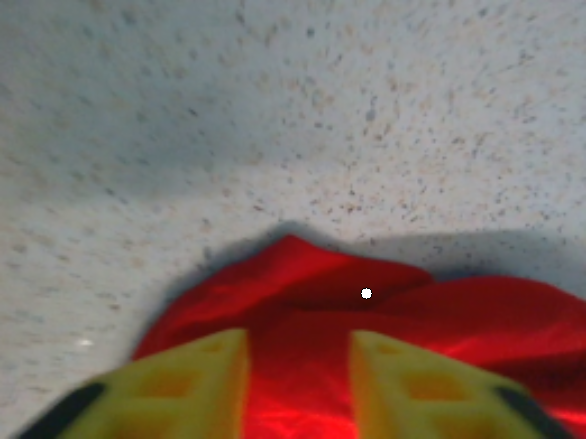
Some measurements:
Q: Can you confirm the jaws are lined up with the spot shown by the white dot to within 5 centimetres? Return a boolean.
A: true
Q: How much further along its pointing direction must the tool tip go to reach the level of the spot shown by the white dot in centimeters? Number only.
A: 5.3
